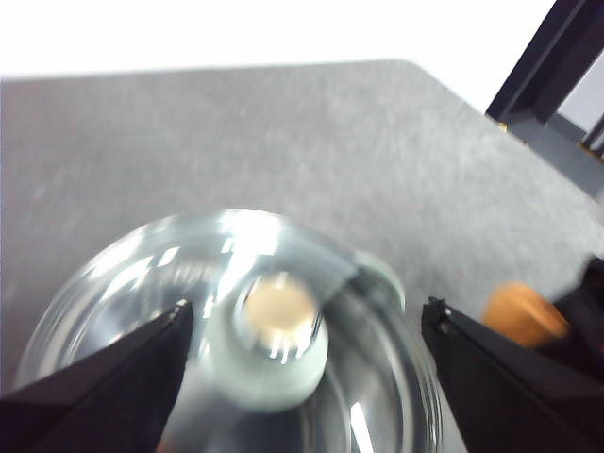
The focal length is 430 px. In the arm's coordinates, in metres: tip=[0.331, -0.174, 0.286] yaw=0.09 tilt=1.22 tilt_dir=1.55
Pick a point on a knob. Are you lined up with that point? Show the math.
Knob: pixel (276, 330)
Spot straight below the gripper: below the image
Offset right in the image ≈ 0.004 m
Offset up in the image ≈ 0.045 m
Image right, in the arm's axes = (cos(yaw), sin(yaw)) = (cos(0.09), sin(0.09)) = (0.996, 0.090)
Image up, in the arm's axes = (-sin(yaw), cos(yaw)) = (-0.090, 0.996)
Move = offset right × image right + offset up × image up = 0.004 × (0.996, 0.090) + 0.045 × (-0.090, 0.996) = (0.000, 0.045) m
New position = tip + move = (0.331, -0.174) + (0.000, 0.045) = (0.331, -0.129) m
Distance to move = √(0.000² + 0.045²) = 0.045 m
Lined up (within 0.02 m)? 0.045 ≥ 0.02, so no
